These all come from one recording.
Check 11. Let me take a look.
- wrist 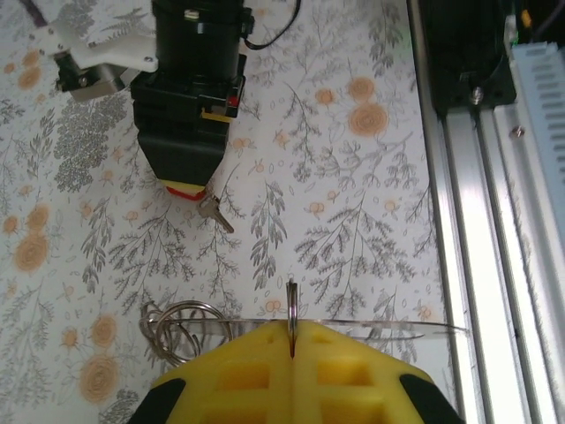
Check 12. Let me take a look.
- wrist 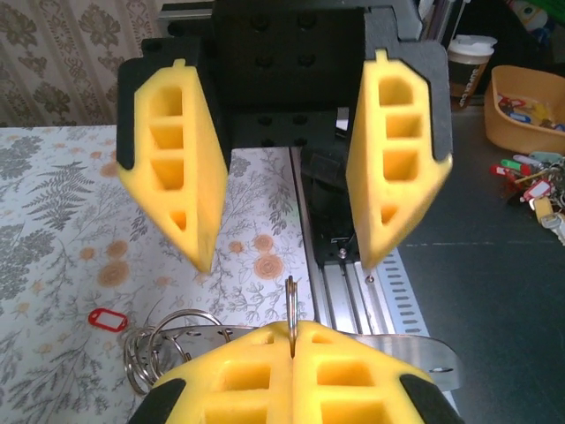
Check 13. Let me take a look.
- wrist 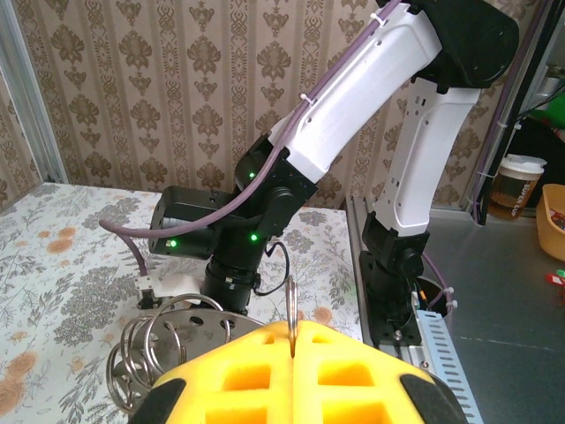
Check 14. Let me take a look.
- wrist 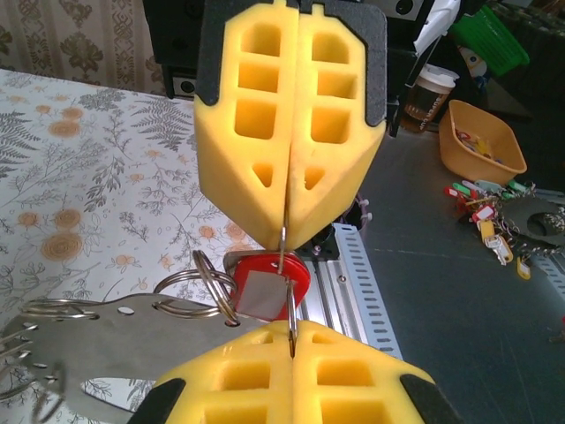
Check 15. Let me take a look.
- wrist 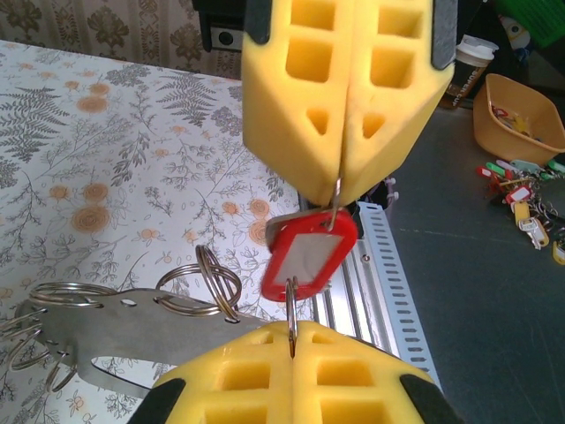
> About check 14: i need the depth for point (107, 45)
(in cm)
61.1 cm.
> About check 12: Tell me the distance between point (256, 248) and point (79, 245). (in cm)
24.7 cm.
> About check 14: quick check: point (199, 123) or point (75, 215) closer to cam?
Point (199, 123).
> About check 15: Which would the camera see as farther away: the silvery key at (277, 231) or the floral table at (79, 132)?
The floral table.
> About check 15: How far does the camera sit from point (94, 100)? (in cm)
51.8 cm.
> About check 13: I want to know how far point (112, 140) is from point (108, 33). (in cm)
23.4 cm.
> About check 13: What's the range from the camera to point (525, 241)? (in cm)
71.8 cm.
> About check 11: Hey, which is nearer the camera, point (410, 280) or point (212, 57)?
Point (212, 57).
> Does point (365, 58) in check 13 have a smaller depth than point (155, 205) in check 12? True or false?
False.
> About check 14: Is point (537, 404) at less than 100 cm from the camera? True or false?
True.
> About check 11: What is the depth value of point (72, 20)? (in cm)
53.1 cm.
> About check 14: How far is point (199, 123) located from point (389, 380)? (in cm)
7.0 cm.
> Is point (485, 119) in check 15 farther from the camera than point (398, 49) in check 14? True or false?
True.
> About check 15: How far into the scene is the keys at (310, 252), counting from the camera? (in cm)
9.9 cm.
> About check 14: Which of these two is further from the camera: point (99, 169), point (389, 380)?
Point (99, 169).
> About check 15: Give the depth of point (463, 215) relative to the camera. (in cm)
54.8 cm.
